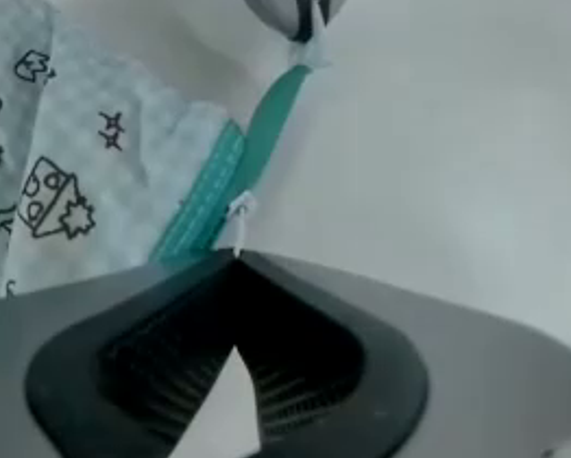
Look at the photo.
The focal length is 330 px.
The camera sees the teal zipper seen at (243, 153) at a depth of 11.3 centimeters.
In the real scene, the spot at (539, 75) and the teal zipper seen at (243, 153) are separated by 18.2 centimeters, point to point.
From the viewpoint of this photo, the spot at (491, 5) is 15.9 centimeters away.
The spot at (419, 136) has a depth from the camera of 14.7 centimeters.
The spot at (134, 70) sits 10.9 centimeters from the camera.
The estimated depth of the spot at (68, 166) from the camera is 10.0 centimeters.
